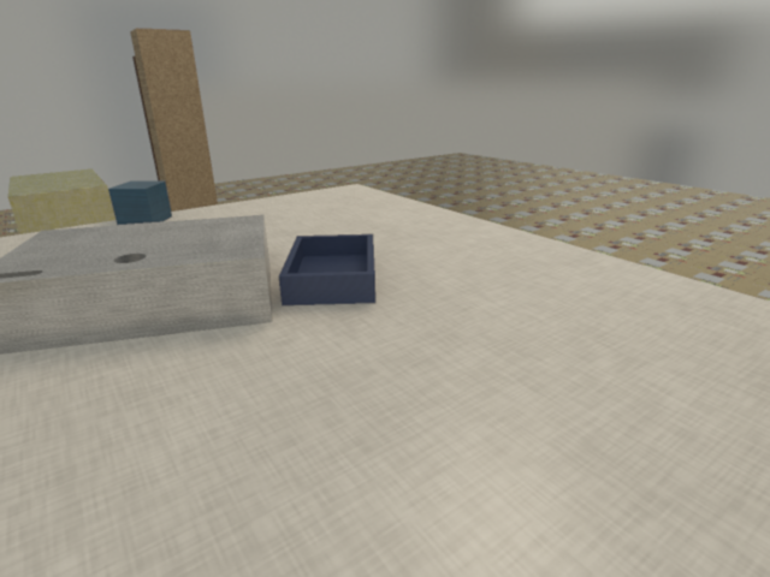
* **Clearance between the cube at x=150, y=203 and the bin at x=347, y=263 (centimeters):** 25.2
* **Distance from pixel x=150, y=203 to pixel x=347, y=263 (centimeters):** 31.6
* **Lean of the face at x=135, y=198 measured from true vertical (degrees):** 0
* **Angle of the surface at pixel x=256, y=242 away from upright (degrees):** 89
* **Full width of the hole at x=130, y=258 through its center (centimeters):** 2.2
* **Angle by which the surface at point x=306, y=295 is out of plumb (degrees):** 0
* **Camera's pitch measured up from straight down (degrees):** 66
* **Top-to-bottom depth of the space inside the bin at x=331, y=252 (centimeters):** 2.0
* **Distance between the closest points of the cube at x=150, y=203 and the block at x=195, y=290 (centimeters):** 18.9
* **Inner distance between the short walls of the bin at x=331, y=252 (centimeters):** 9.9
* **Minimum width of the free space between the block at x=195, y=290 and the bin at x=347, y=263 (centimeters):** 0.8
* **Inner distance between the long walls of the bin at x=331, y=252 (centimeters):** 6.6
